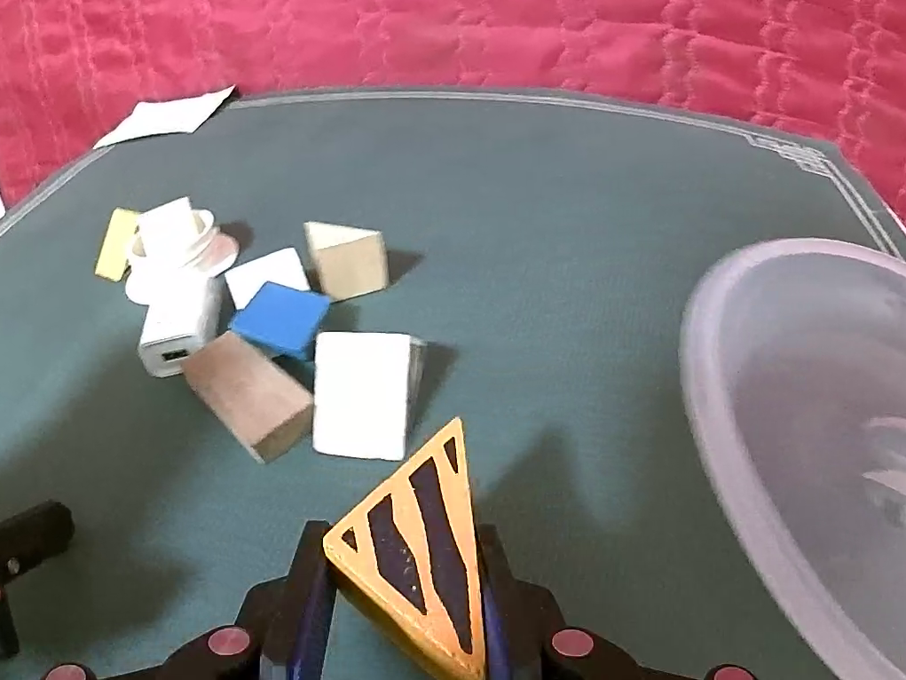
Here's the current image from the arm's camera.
- Which image half, left or right, should the arm drop a lid in so it shares a side with the white charger at (x=178, y=332)?
= left
- Name the side of the white charger at (x=178, y=332) where the white block at (x=362, y=394) is, left or right.
= right
- If a hook dragged the blue block at (x=282, y=320) horizontally until it lined up with the picture's centre, would it move left or right?
= right
- Plotting raw top-origin pixel (x, y) centers on a standard y-up chart, which point sits nearer the chart's bottom, the brown wooden block at (x=254, y=399) or the tan wedge at (x=347, y=258)?
= the tan wedge
- Ignoring the half of the frame that the blue block at (x=282, y=320) is missing from, which half remains to look at, right or left?
= left
